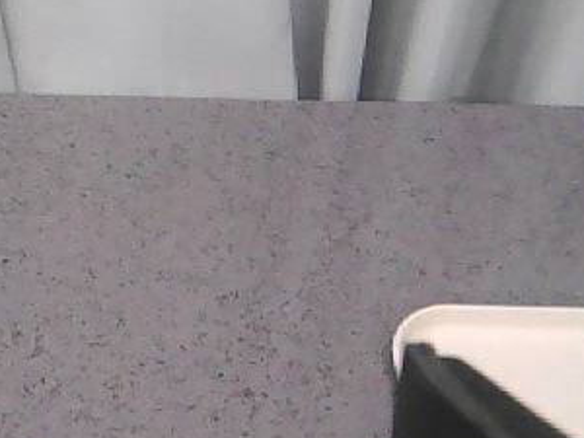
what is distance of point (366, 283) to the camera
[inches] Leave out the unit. 21.0
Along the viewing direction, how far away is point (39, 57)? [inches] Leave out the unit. 24.6
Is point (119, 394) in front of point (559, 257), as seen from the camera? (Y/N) Y
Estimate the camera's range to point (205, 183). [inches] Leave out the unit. 22.9
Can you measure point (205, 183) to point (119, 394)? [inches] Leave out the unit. 6.5
